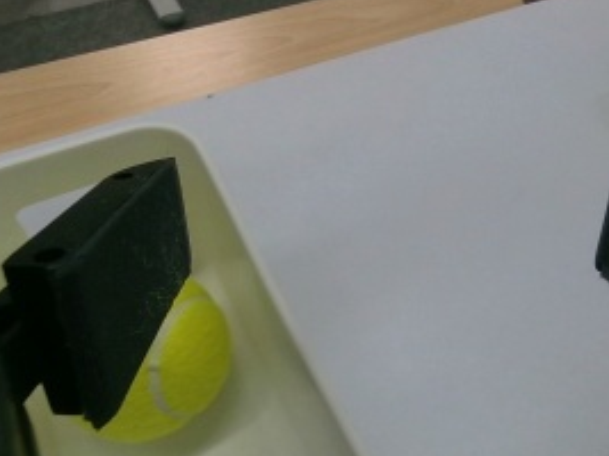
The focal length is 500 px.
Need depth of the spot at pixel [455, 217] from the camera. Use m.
0.289 meters.
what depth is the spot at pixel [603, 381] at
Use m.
0.231 meters.
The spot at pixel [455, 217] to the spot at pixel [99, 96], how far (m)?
0.263 meters.
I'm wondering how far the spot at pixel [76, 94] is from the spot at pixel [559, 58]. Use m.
0.370 meters.
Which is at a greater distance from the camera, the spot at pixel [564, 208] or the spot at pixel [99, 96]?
The spot at pixel [99, 96].
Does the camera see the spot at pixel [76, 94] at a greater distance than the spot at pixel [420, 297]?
Yes.
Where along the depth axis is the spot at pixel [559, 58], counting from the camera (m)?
0.380 meters.
